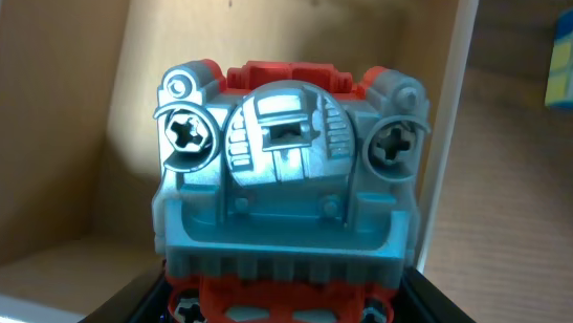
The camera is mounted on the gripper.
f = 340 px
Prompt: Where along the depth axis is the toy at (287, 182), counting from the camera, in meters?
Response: About 0.071 meters.

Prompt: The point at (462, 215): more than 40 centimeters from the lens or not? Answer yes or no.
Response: No.

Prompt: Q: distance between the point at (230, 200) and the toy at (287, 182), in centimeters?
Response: About 1.3 centimeters.

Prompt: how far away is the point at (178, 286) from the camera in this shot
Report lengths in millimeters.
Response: About 71 millimeters.

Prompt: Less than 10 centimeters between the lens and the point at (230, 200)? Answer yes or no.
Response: Yes.

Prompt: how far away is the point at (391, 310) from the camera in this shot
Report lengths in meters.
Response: About 0.075 meters.

